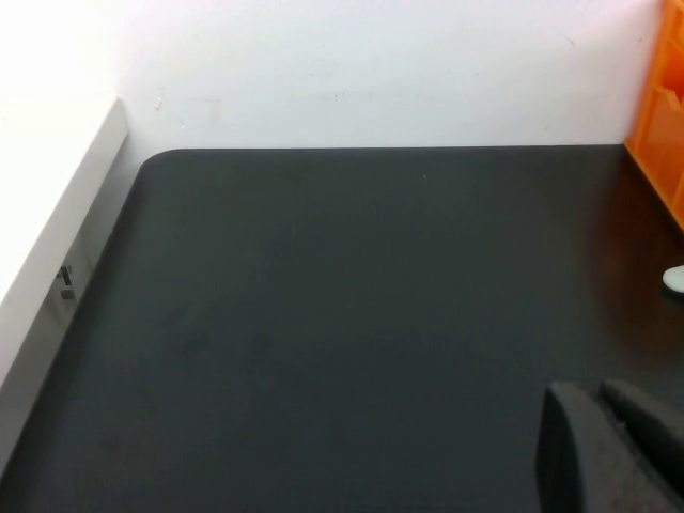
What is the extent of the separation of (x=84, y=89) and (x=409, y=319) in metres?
0.33

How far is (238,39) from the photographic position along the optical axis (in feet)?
1.61

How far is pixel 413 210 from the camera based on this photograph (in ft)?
1.54

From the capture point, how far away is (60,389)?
0.35m

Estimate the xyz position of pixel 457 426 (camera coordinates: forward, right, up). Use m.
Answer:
(0.328, 0.061, -0.082)

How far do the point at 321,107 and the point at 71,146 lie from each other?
0.627 ft

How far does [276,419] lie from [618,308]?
0.21 metres

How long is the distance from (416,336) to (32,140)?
0.32 meters

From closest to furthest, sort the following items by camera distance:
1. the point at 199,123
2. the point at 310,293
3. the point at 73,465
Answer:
the point at 73,465, the point at 310,293, the point at 199,123

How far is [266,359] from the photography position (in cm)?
36.3

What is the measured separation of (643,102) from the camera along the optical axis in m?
0.51

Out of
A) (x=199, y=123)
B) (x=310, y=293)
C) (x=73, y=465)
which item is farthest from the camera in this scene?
(x=199, y=123)

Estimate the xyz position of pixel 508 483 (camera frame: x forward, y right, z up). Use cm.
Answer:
(30.5, 8.0, -10.3)

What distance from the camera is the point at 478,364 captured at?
0.36 m

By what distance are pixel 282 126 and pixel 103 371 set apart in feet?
0.85

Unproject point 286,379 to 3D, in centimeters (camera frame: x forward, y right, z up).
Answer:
(35.2, -2.8, -6.3)

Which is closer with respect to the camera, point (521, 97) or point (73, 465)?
point (73, 465)

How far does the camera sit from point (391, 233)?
0.45 meters

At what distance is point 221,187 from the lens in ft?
1.63

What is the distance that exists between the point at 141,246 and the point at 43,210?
0.06 meters

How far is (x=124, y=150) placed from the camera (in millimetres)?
551

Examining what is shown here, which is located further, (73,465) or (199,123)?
(199,123)

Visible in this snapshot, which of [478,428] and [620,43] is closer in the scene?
[478,428]
